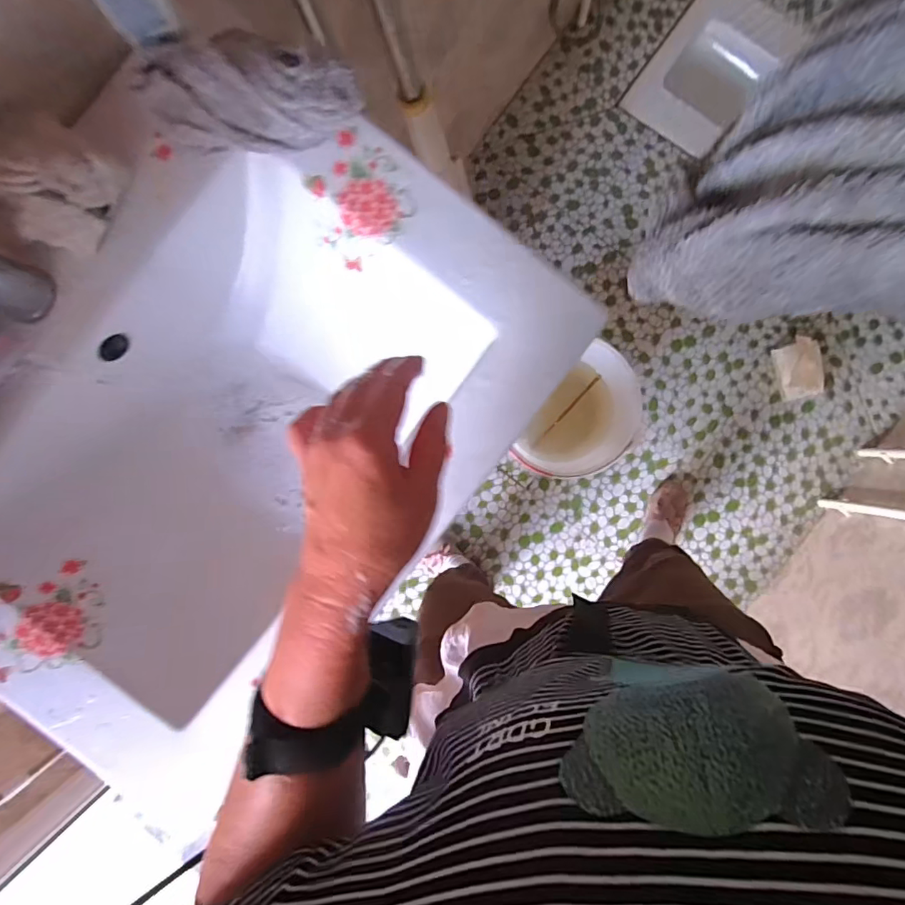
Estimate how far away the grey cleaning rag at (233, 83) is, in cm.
39.9
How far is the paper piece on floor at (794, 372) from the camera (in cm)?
119.9
